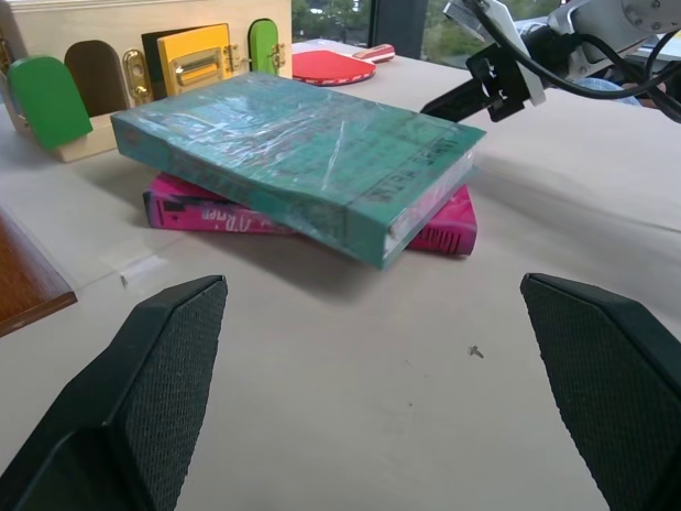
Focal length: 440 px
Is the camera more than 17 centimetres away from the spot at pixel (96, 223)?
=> yes
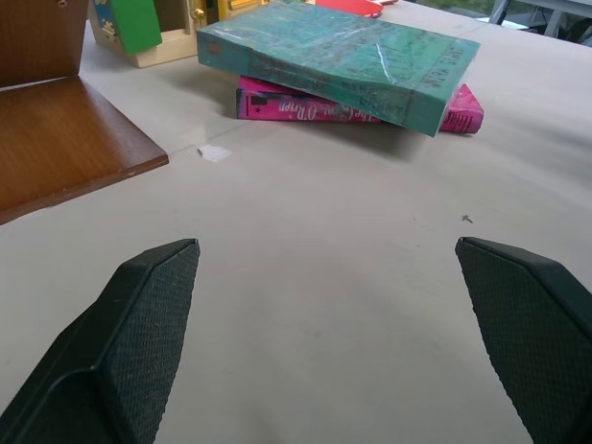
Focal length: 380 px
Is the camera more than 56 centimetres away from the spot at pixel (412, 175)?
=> no
